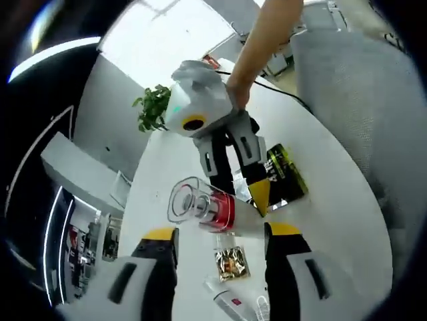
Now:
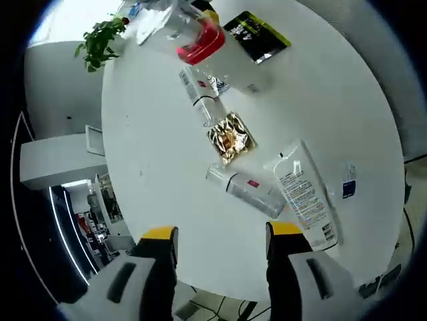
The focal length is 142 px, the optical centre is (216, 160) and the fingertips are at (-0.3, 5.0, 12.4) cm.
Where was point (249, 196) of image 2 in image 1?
[229, 309]
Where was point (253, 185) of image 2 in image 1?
[235, 303]
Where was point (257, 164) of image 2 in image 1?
[245, 289]
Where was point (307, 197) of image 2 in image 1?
out of view
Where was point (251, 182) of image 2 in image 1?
[235, 300]
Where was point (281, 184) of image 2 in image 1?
[258, 308]
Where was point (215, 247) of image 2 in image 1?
out of view
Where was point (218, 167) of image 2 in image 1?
[214, 281]
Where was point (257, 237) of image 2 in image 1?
out of view
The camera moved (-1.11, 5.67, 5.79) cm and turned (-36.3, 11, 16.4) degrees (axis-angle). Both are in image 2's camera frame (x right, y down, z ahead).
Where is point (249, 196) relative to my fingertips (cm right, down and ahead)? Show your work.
Same point in image 1: (229, 309)
Lens distortion: too large to triangulate
Estimated depth ≈ 17.9 cm
Right of the camera ≈ 4.4 cm
Down from the camera ≈ 4.7 cm
From the fingertips = (right, down, depth) − fingertips = (4.4, 4.7, 17.9) − (-0.3, 5.0, 12.4) = (4.7, -0.3, 5.5) cm
If I closed now, would that point be between the fingertips? no
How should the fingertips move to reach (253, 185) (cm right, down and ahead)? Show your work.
Same point in image 1: (235, 303)
Lens distortion: too large to triangulate
Estimated depth ≈ 18.5 cm
Right of the camera ≈ 5.0 cm
Down from the camera ≈ 3.4 cm
From the fingertips = (right, down, depth) − fingertips = (5.0, 3.4, 18.5) − (-0.3, 5.0, 12.4) = (5.3, -1.6, 6.1) cm
If I closed now, would that point be between the fingertips? no
